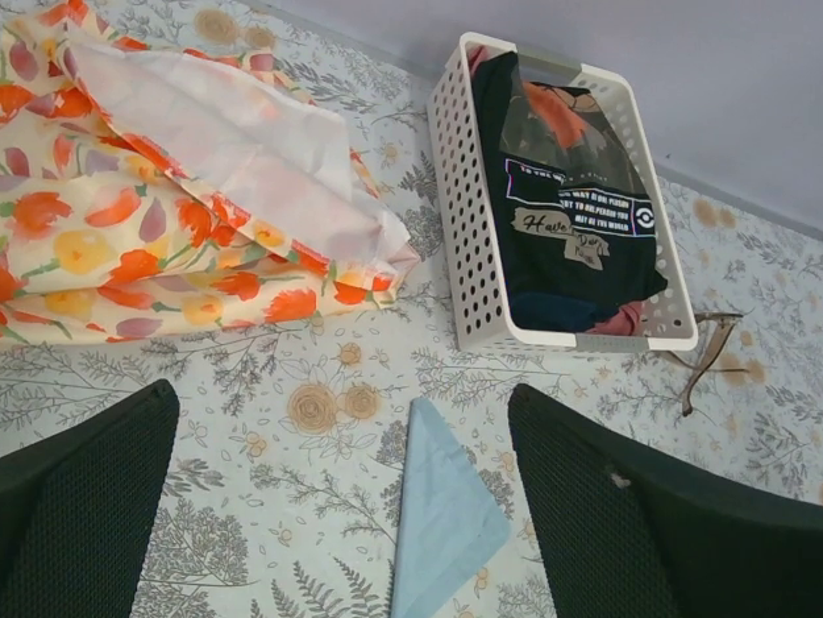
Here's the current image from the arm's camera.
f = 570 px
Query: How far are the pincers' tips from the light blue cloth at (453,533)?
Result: 33.8 cm
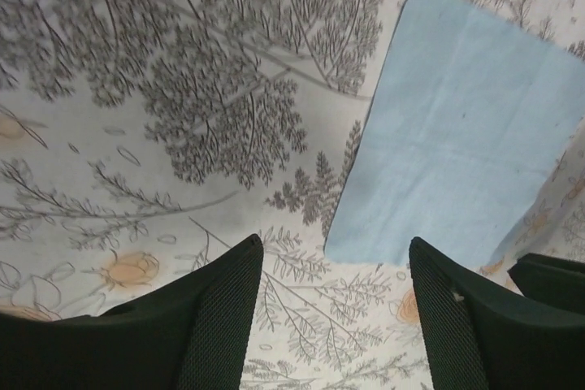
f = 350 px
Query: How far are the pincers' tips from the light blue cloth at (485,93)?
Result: 10.4 cm
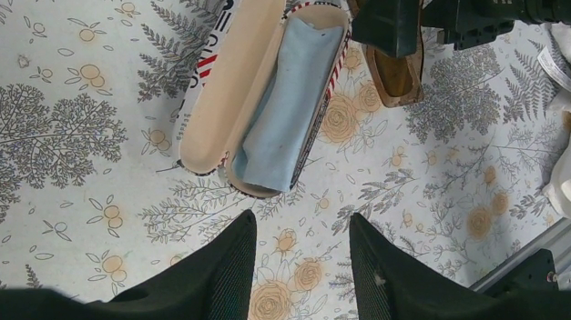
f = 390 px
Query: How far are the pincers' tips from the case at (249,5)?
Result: 17.9 cm
